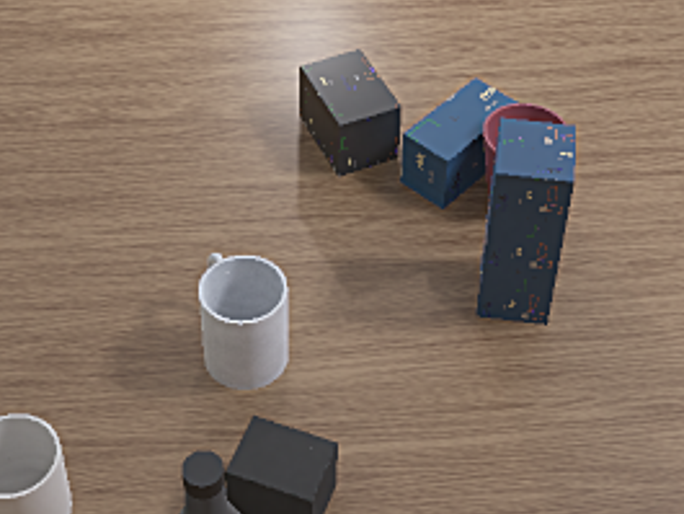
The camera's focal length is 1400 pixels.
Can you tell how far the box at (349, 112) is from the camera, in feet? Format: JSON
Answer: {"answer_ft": 4.9}
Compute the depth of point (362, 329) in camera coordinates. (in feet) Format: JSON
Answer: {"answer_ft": 4.6}
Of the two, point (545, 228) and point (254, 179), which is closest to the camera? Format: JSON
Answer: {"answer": "point (545, 228)"}
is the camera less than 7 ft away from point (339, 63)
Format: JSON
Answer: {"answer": true}
